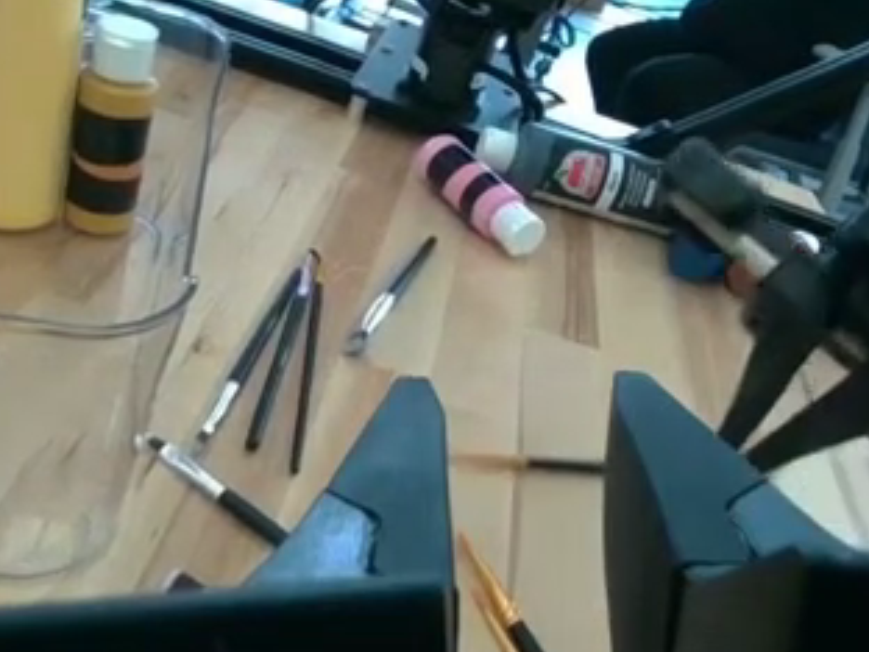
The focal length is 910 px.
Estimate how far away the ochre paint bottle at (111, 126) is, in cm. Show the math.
Real size: about 10.2 cm
Endpoints: (93, 232), (130, 18)
Size in the image = sqrt((130 - 93)^2 + (232 - 18)^2) = 217 px
Distance from the camera = focal length * real size / size in the image = 910 * 10.2 / 217 = 42.8 cm
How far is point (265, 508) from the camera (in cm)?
32.9
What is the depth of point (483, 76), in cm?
69.1
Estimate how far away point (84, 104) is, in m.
0.40
